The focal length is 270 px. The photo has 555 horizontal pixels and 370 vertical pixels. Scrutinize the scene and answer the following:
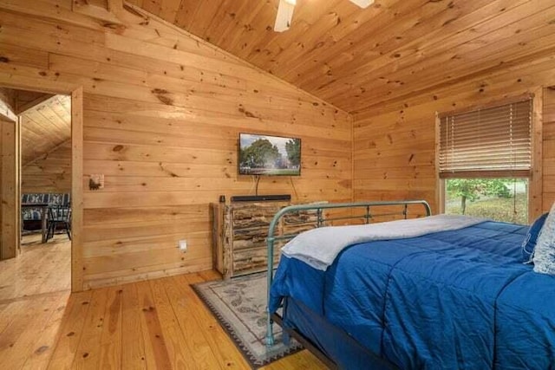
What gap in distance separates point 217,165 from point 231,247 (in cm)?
108

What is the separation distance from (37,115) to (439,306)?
6.33 metres

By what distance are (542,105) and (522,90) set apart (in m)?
0.23

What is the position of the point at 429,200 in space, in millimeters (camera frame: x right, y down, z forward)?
(1963, 201, 3529)

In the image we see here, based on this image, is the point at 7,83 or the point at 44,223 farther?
the point at 44,223

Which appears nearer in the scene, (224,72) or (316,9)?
(316,9)

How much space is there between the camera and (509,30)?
2318mm

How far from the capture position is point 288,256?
1.59m

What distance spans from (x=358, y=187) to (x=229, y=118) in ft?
7.79

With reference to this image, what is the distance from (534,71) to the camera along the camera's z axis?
262cm

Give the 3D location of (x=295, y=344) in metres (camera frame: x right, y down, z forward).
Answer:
(0.12, 1.09, 1.87)

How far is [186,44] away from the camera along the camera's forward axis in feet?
11.0

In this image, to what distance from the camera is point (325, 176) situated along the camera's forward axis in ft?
14.4

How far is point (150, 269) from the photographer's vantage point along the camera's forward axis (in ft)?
10.4

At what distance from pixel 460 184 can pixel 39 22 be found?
488 centimetres

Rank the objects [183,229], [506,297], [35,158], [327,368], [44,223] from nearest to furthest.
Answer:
[506,297]
[327,368]
[183,229]
[44,223]
[35,158]

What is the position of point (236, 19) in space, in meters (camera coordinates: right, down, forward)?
(-0.45, -1.82, 3.01)

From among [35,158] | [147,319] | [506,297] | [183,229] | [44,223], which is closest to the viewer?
[506,297]

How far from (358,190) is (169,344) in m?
3.53

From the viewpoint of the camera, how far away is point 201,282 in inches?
121

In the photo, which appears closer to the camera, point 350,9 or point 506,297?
point 506,297

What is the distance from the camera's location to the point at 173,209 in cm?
330

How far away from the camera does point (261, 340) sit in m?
1.91
